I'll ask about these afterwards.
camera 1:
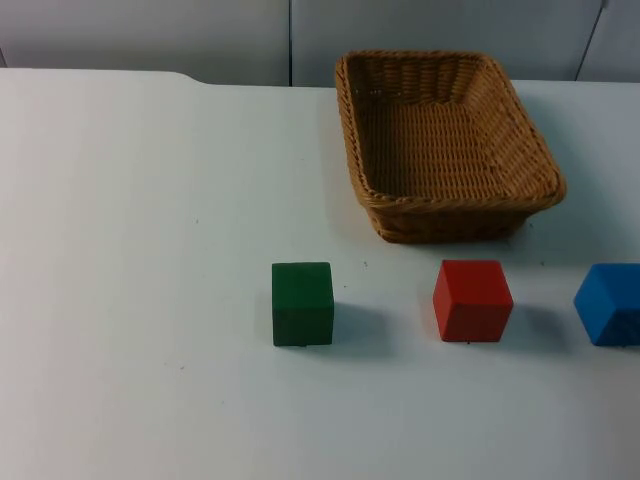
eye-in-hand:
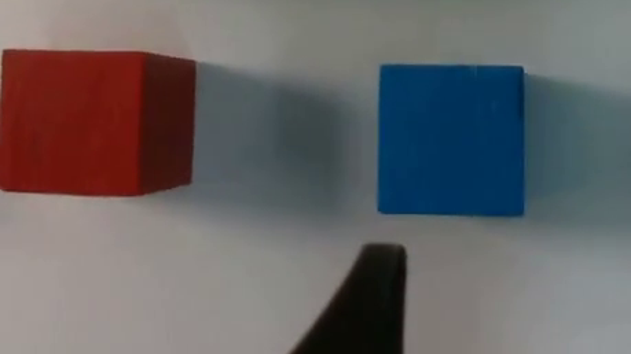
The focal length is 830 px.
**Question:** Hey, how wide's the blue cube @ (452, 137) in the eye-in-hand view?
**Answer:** 2 inches

